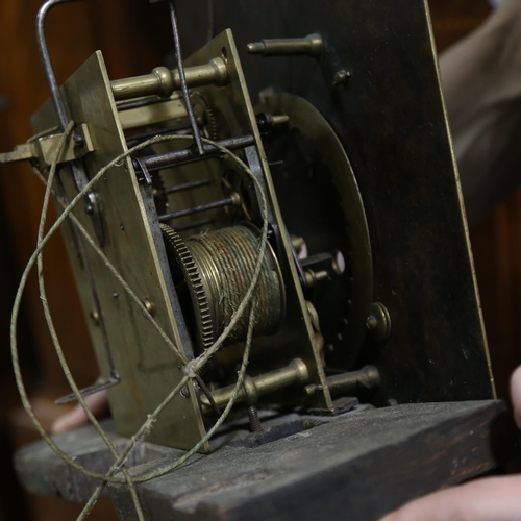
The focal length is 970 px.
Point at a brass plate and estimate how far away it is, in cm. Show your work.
Position in the image: (133, 265)
Edges: (80, 68), (165, 443)
Span in pixels = √((165 − 80)² + (443 − 68)²) = 385 px
Physical span ≈ 17.1 cm
Distance from the camera = focal length × physical span ÷ span in pixels = 970 × 17.1 ÷ 385 = 43.1 cm
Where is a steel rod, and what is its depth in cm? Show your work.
Position in the image: (193, 155)
Edges: (134, 168), (254, 139)
Span in pixels = √((254 − 134)² + (168 − 139)²) = 123 px
Physical span ≈ 5.3 cm
Distance from the camera = focal length × physical span ÷ span in pixels = 970 × 5.3 ÷ 123 = 41.8 cm
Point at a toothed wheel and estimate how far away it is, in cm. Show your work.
Position in the image: (192, 284)
Edges: (165, 224), (212, 344)
Span in pixels = √((212 − 165)² + (344 − 224)²) = 129 px
Physical span ≈ 5.5 cm
Distance from the camera = focal length × physical span ÷ span in pixels = 970 × 5.5 ÷ 129 = 41.4 cm
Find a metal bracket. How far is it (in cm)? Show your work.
Position in the image: (91, 390)
Edges: (55, 403), (119, 377)
Span in pixels = √((119 − 55)² + (403 − 377)²) = 69 px
Physical span ≈ 3.4 cm
Distance from the camera = focal length × physical span ÷ span in pixels = 970 × 3.4 ÷ 69 = 47.8 cm
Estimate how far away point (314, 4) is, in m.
0.456
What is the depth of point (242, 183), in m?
0.451
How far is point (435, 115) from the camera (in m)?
0.410
